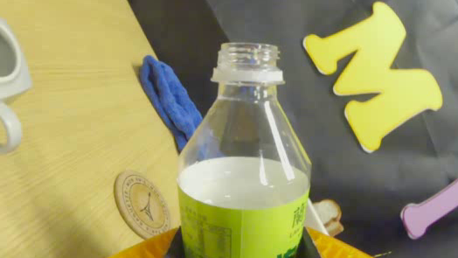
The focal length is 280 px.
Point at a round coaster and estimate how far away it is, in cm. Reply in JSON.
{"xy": [142, 205], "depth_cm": 26.8}
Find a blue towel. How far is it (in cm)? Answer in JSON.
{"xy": [180, 115], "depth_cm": 48.5}
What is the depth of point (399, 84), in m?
0.67
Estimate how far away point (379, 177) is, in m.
0.65
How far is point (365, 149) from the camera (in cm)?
65.9
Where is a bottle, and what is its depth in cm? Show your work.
Position in the image: (242, 159)
Edges: (178, 186), (307, 193)
Apparent span = √((307 − 178)² + (193 − 186)²) = 129 px
Actual span ≈ 5.6 cm
Depth = focal length × actual span / apparent span = 280 × 5.6 / 129 = 12.2 cm
